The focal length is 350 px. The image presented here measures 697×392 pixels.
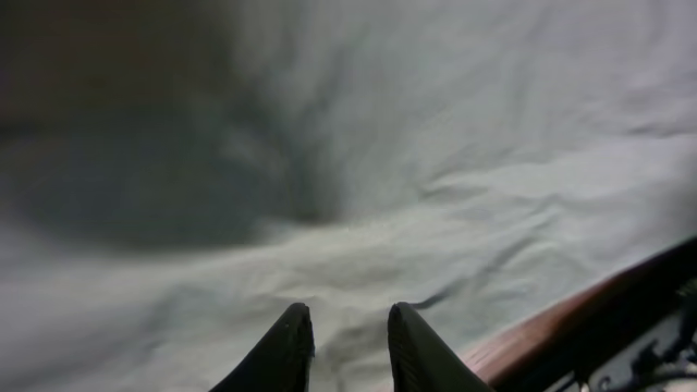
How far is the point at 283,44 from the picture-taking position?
4.74 inches

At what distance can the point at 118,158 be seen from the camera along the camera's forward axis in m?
0.116

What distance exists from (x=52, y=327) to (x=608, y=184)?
27.1cm

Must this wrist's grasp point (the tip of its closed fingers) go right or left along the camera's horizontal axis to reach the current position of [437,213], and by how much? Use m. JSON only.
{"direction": "right", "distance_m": 0.041}

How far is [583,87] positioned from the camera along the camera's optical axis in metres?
0.169

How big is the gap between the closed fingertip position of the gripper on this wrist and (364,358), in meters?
0.104

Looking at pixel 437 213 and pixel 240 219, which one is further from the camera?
pixel 437 213

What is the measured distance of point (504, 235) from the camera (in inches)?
7.34

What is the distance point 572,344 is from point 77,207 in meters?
0.281

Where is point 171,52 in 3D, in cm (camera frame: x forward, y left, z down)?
(11.1, 5.7, -4.5)

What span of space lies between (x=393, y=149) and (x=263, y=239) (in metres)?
0.065

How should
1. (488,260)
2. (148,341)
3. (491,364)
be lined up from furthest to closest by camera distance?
1. (491,364)
2. (488,260)
3. (148,341)

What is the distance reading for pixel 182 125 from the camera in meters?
0.119

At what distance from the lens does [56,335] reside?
0.425ft

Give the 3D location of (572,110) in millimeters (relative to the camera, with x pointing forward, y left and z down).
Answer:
(172, -108, -42)

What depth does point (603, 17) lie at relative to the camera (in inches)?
6.27

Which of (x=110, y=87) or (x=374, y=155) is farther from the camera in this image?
(x=374, y=155)

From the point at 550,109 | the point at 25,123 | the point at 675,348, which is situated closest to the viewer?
the point at 25,123

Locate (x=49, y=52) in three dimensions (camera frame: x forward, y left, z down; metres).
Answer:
(0.101, 0.087, -0.041)

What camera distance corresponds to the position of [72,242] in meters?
0.120

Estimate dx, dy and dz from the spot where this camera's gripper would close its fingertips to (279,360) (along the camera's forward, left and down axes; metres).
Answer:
(-0.033, 0.012, -0.005)

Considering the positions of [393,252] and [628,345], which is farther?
[628,345]

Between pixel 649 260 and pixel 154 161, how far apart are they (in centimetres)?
29.9

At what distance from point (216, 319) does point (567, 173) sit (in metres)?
0.187

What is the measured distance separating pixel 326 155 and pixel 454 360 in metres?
0.093

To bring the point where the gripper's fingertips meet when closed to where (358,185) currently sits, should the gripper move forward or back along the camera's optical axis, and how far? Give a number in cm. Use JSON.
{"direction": "forward", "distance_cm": 5.3}

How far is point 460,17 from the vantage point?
13.7cm
